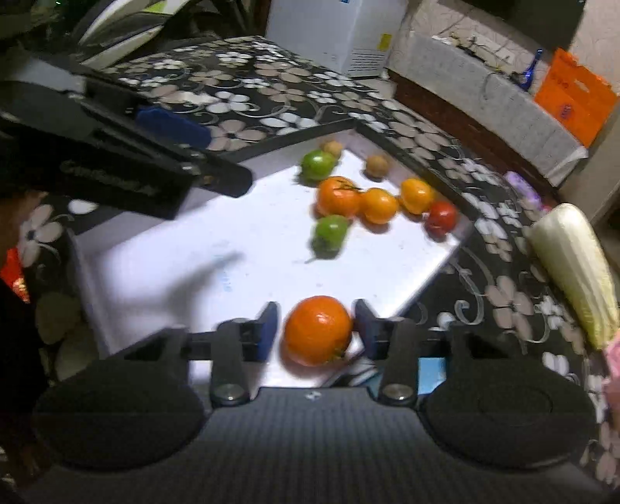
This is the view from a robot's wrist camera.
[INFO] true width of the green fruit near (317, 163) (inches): 1.2
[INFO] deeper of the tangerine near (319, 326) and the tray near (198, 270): tray
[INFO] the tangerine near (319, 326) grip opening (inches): 1.3
